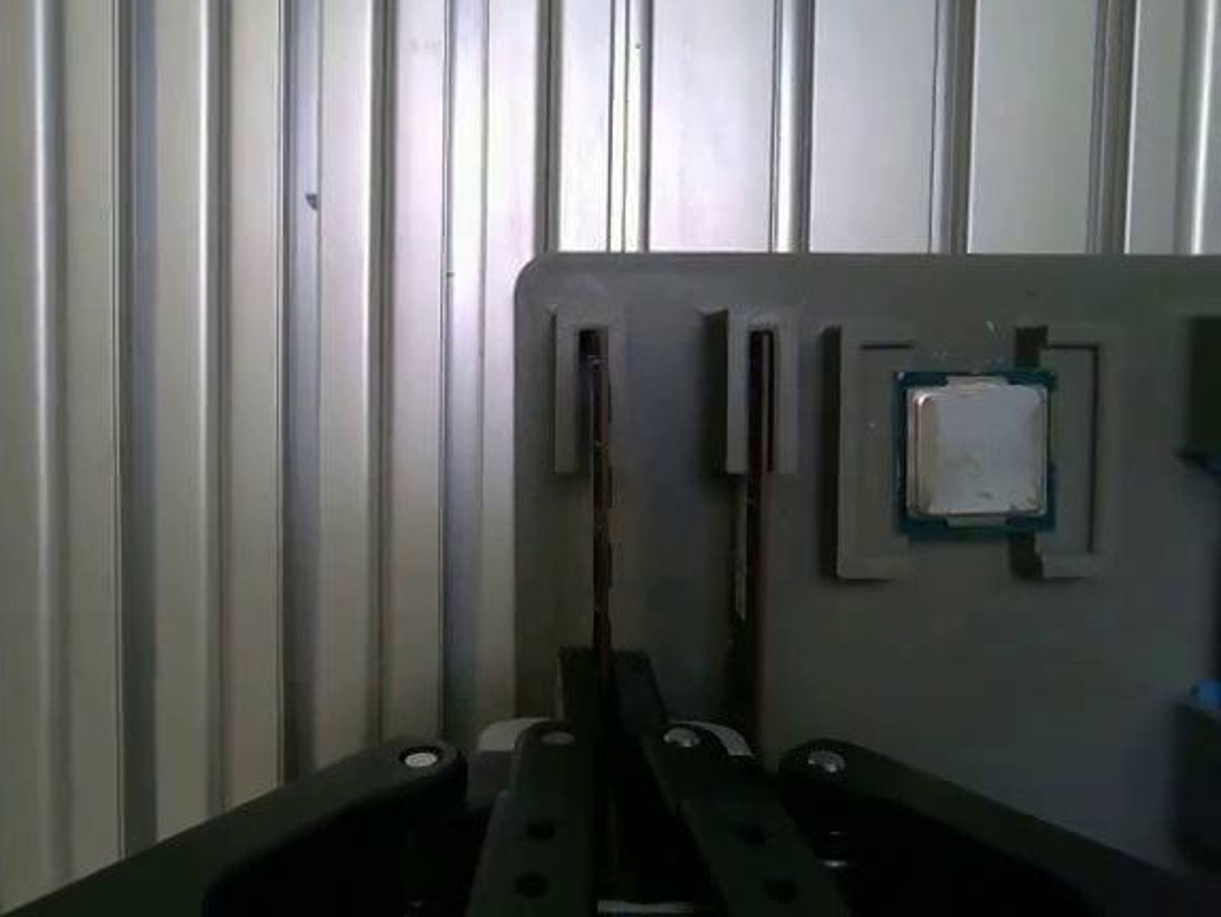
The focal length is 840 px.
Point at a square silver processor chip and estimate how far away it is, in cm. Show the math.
Position in the image: (977, 432)
Endpoints: (978, 377), (978, 522)
Span in pixels = 522 − 377 = 145 px
Real span ≈ 3.3 cm
Distance from the camera = focal length × real span ÷ span in pixels = 840 × 3.3 ÷ 145 = 19.1 cm
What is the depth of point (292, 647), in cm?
20.6
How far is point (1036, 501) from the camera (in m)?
0.19
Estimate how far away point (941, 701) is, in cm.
20.1
